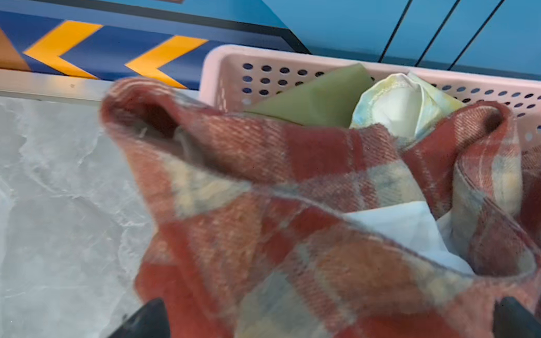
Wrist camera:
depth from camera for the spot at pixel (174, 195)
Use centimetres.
14.2 centimetres
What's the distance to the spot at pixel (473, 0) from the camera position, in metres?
0.237 metres
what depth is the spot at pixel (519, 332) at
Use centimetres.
7.9 centimetres
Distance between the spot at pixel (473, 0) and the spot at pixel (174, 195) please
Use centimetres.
25.1 centimetres
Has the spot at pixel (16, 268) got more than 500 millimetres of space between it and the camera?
No
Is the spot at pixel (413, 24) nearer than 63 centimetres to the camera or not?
Yes
